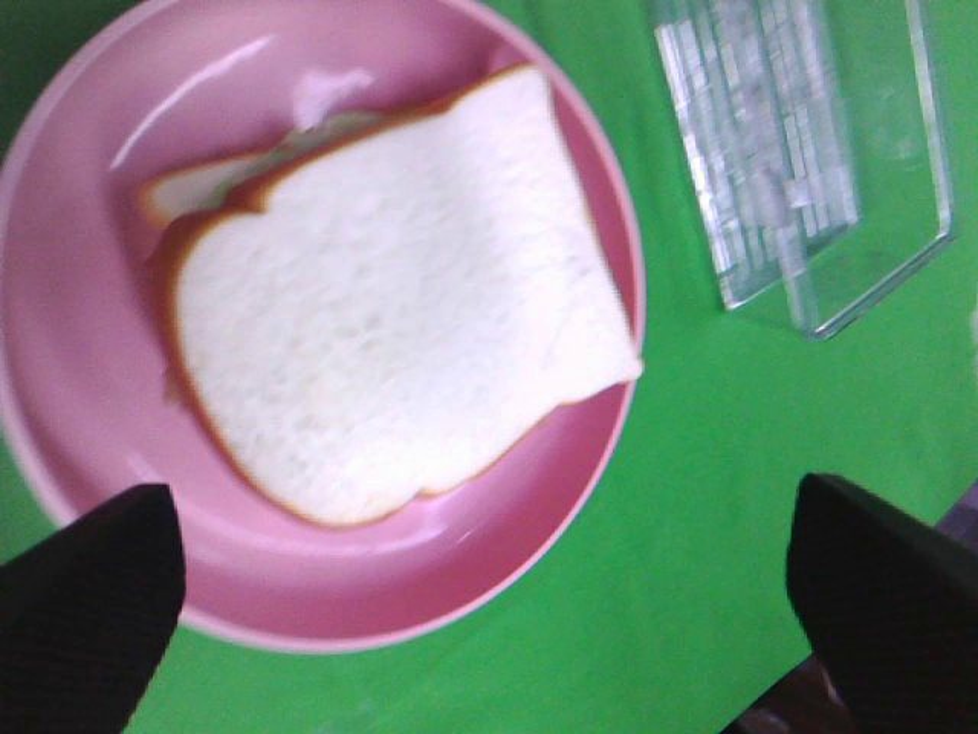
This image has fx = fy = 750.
Query: Estimate the bread slice located at (399, 297)'s real width, not how big it looks in the image.
A. 0.138 m B. 0.076 m
Result: A. 0.138 m
Query: Tell me the distance from the camera to the plate.
A. 0.111 m B. 0.202 m
Result: B. 0.202 m
Query: Kindly provide the distance between the bread slice located at (399, 297) and the plate located at (185, 83).
A. 0.008 m B. 0.017 m C. 0.080 m D. 0.037 m
Result: C. 0.080 m
